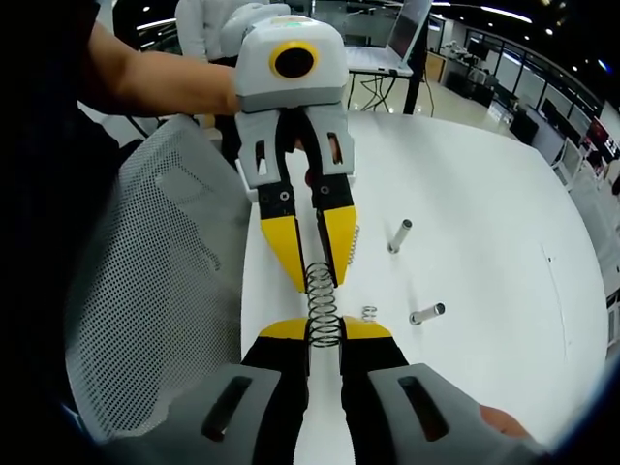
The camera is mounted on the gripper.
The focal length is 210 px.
Which one is closer up, the spot at pixel (474, 187) or the spot at pixel (303, 360)?
(A) the spot at pixel (474, 187)
(B) the spot at pixel (303, 360)
B
Compared to the spot at pixel (335, 135), how much farther from the lens is the spot at pixel (182, 87)?
(A) 3 cm
(B) 2 cm
A
What's the distance from my viewpoint to the spot at pixel (446, 328)?
(A) 19 cm
(B) 13 cm
A
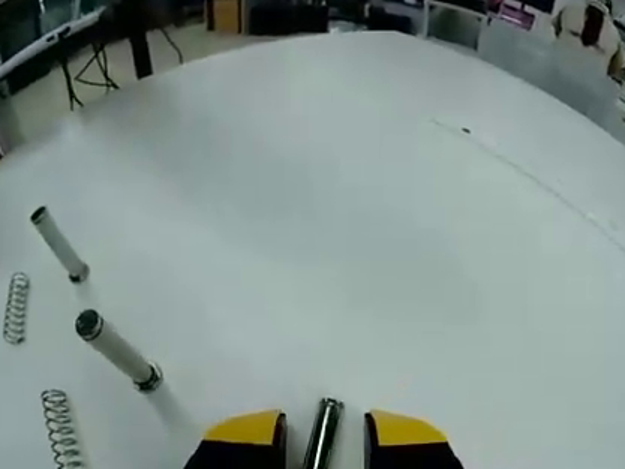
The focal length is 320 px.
Which one is closer up, the spot at pixel (189, 176) or the spot at pixel (388, 447)?
(A) the spot at pixel (388, 447)
(B) the spot at pixel (189, 176)
A
Compared to the spot at pixel (239, 351), how much farther from the lens is the spot at pixel (282, 86)?
(A) 77 cm
(B) 27 cm
(C) 38 cm
(D) 54 cm
B
What's the distance from my viewpoint to the spot at pixel (399, 84)?
(A) 45 cm
(B) 65 cm
A
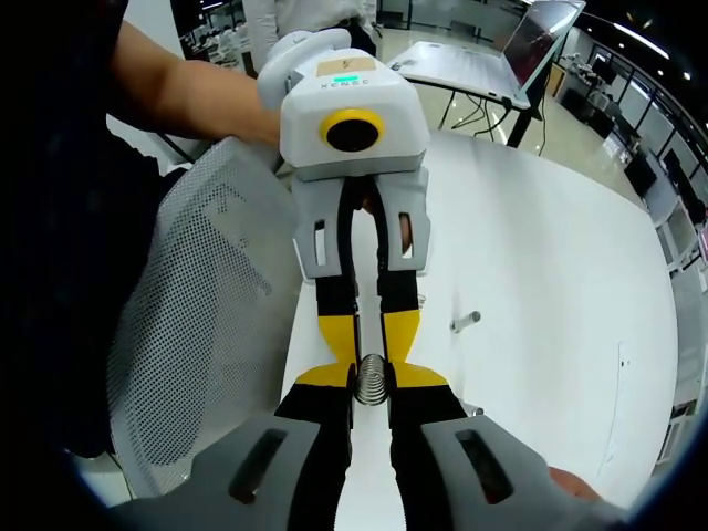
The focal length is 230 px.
Which one is closer up, the spot at pixel (247, 299) or the spot at pixel (331, 106)?
(A) the spot at pixel (331, 106)
(B) the spot at pixel (247, 299)
A
What's the distance from my viewpoint to the spot at pixel (266, 73)?
(A) 11 cm
(B) 5 cm
(C) 7 cm
C
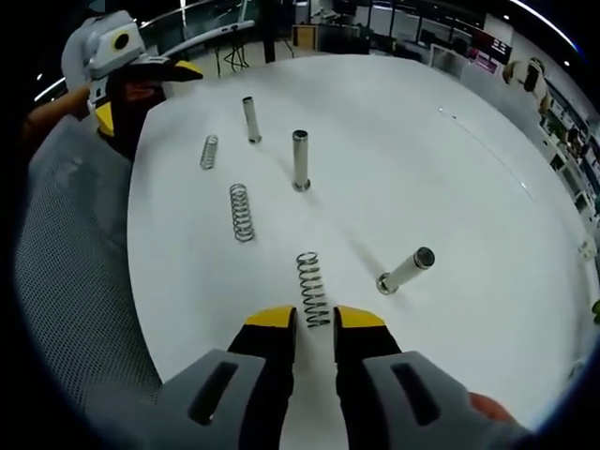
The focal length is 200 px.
Which one is closer up, the spot at pixel (426, 219) or the spot at pixel (230, 284)?
(A) the spot at pixel (426, 219)
(B) the spot at pixel (230, 284)
B
What's the distance from my viewpoint to the spot at pixel (242, 116)?
(A) 27 cm
(B) 14 cm
(C) 7 cm
A
